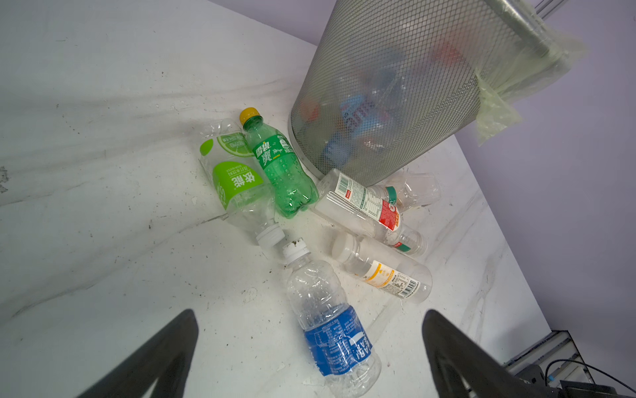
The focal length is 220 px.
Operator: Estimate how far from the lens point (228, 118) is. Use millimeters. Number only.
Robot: 356
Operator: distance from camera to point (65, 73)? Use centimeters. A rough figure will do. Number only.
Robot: 28
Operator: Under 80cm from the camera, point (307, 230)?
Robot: yes
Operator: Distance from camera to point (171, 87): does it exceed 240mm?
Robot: yes
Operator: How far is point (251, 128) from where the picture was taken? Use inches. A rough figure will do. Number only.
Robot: 13
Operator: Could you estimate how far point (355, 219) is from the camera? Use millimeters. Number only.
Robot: 335
